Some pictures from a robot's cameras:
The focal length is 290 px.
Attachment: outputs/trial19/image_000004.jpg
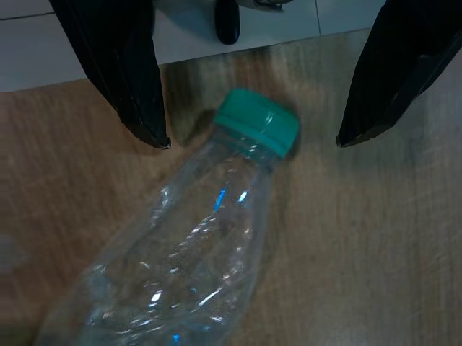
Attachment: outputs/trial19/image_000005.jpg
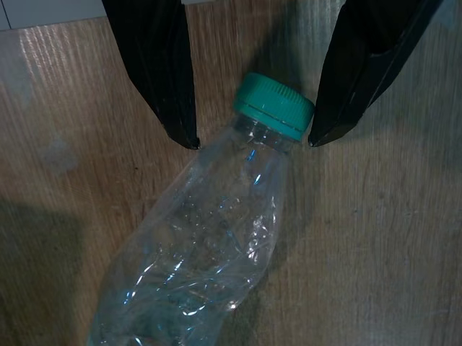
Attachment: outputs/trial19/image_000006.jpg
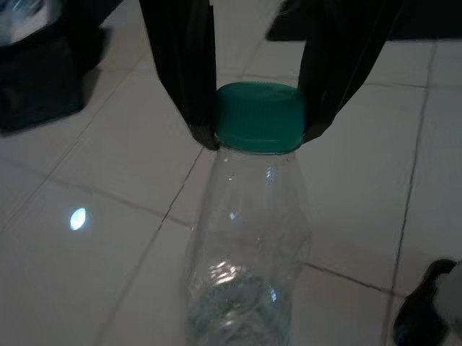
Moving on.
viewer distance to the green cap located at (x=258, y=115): 0.08 m
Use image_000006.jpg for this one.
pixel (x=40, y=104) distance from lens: 0.98 m
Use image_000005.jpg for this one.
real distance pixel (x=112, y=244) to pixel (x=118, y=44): 0.12 m
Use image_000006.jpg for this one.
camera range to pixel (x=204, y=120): 0.09 m
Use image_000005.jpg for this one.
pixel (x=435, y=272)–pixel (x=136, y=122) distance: 0.19 m
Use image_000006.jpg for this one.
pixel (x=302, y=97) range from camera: 0.08 m
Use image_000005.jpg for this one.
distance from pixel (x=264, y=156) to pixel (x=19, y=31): 0.12 m
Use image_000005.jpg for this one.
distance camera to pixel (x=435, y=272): 0.17 m
